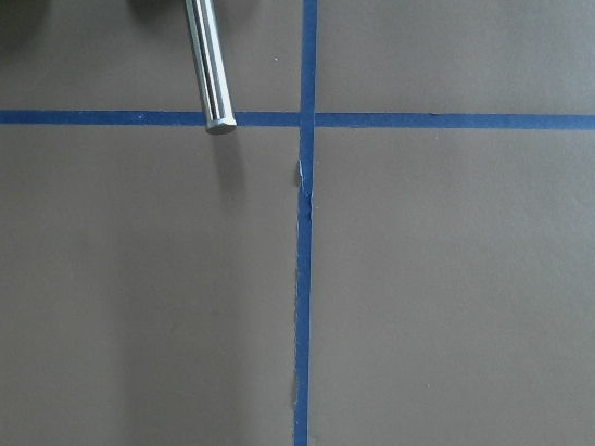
> Give me the depth of the point at x=224, y=164. [mm]
356 millimeters
> Can you tell how far the point at x=441, y=431 is from the camera? [mm]
354 millimeters
> The point at x=57, y=309 — depth? [mm]
360 millimeters
> Compute the depth of the point at x=0, y=233 in camera coordinates. [mm]
360 millimeters
> What's the camera depth reading for the point at x=150, y=190? [mm]
357 millimeters
> Estimate the distance from the camera to the point at x=75, y=365. [mm]
360 millimeters
